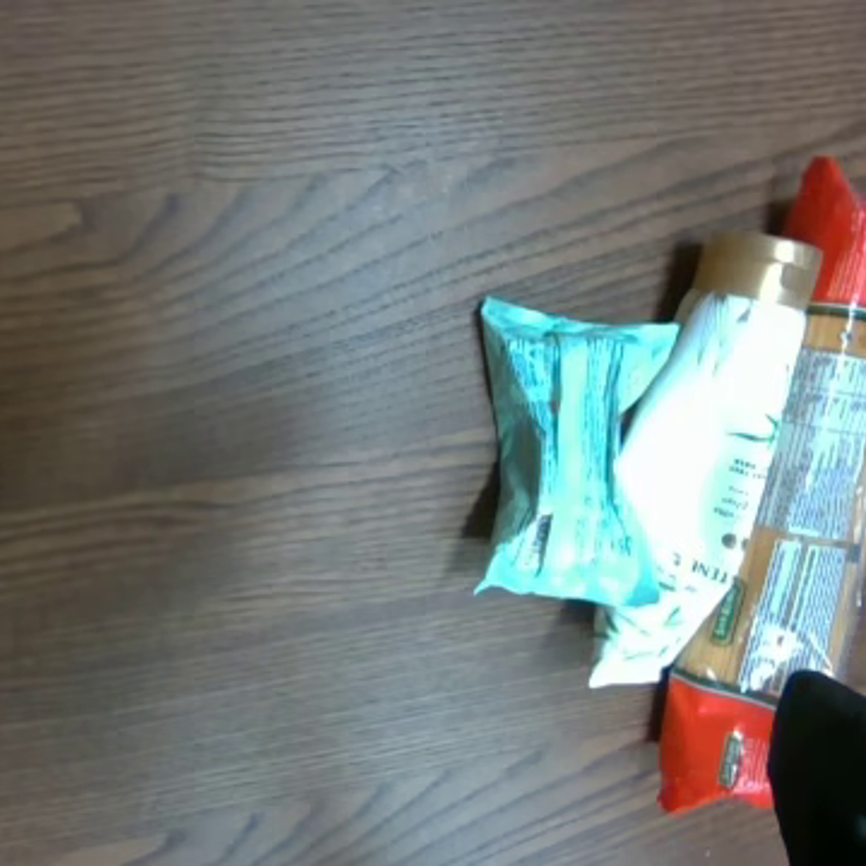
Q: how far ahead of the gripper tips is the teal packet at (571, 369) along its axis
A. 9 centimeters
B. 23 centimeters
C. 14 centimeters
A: B.
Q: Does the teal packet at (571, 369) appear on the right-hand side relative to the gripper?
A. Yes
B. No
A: A.
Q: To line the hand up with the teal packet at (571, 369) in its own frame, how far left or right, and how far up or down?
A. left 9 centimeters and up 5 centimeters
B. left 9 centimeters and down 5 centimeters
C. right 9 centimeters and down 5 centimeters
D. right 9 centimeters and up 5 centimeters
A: C.
